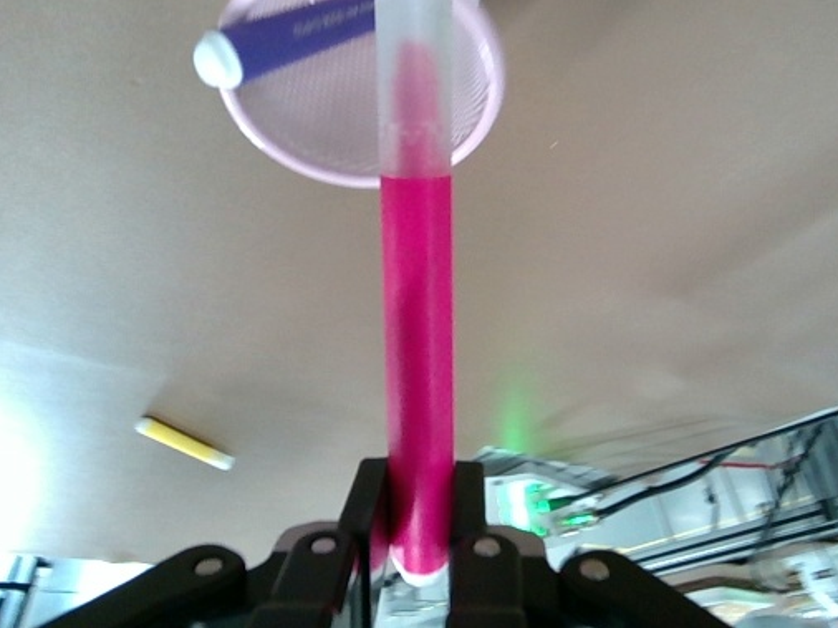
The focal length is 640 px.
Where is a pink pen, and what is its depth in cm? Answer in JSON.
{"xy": [414, 22], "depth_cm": 12.3}
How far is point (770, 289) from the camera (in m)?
0.486
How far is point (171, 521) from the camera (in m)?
0.912
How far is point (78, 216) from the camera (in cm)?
38.6
